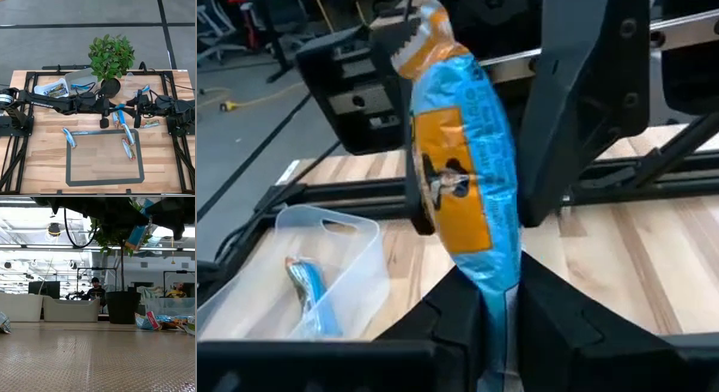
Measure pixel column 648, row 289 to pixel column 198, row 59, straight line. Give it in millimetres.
Around 5966 mm.
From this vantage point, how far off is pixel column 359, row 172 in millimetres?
Around 642 mm.
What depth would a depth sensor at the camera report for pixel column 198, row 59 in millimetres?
Around 4894 mm.
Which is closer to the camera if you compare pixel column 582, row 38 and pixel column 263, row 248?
Pixel column 582, row 38.
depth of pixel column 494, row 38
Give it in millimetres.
Around 153 mm.
